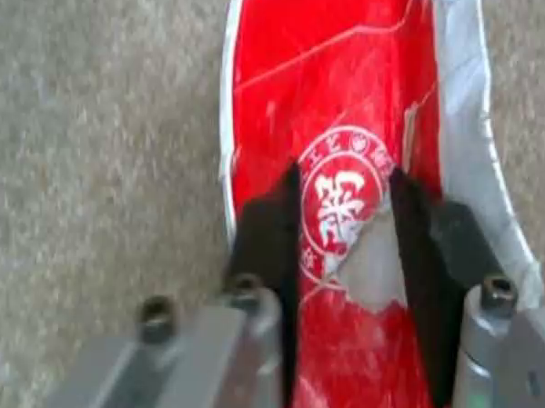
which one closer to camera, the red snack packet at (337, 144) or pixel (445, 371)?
pixel (445, 371)
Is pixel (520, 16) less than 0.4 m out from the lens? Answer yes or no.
Yes.
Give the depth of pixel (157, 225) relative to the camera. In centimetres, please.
17.9
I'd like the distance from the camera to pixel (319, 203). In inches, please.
5.3
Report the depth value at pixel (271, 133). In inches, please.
5.6
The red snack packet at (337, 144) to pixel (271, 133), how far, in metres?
0.022
